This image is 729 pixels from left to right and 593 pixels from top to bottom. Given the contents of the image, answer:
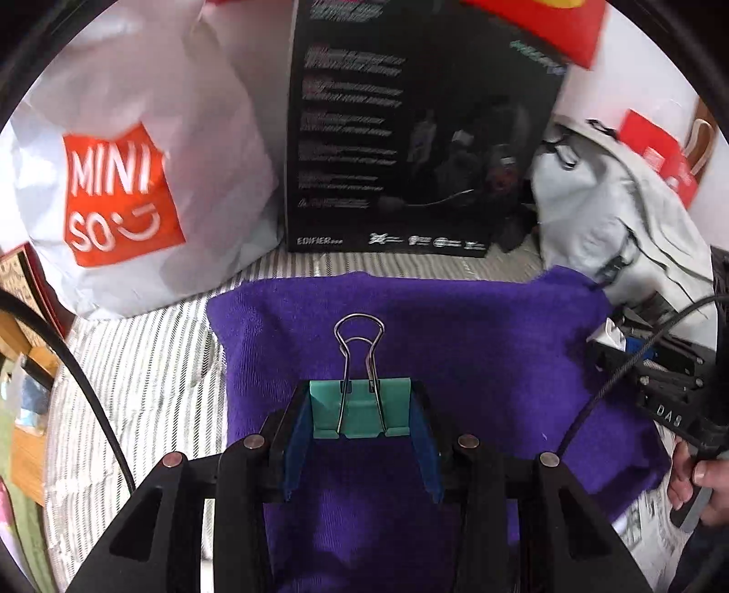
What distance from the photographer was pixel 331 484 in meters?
0.133

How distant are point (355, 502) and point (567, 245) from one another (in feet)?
0.994

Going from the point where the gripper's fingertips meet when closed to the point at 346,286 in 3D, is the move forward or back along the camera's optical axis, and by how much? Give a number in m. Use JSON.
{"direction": "forward", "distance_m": 0.048}

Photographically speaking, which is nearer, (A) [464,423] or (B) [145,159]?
(B) [145,159]

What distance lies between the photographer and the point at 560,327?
0.220 meters

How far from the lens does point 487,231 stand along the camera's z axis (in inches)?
9.86

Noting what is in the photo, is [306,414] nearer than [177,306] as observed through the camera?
Yes

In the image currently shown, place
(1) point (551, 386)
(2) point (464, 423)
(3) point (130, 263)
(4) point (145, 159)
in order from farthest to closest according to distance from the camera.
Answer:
(1) point (551, 386) → (2) point (464, 423) → (3) point (130, 263) → (4) point (145, 159)

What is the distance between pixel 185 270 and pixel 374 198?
0.496 feet

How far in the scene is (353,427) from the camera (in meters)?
0.108

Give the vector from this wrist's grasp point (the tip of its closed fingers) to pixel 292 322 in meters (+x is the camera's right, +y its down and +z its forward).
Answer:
(-0.042, -0.032, 0.041)

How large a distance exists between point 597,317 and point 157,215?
0.365 m

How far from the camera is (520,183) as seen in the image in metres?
0.204

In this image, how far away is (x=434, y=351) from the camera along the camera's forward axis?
0.635 ft

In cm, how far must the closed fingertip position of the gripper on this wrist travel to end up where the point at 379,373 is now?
4.9

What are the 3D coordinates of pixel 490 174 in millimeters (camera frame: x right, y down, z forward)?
(110, -121, 195)

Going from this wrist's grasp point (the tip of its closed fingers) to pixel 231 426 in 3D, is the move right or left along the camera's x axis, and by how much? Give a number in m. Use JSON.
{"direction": "left", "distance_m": 0.062}

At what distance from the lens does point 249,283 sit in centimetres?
16.9

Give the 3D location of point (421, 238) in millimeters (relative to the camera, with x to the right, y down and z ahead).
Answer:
(57, -74, 250)

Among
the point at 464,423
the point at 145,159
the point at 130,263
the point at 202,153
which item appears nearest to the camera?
the point at 145,159

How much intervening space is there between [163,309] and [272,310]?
0.111 metres

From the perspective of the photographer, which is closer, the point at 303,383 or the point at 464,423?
the point at 303,383

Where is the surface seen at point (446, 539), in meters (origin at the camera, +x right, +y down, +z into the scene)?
(0.049, 0.126, 0.117)

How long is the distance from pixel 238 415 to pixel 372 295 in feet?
0.361

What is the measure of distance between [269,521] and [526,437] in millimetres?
171

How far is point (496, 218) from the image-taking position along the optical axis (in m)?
0.238

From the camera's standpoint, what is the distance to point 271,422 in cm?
8.7
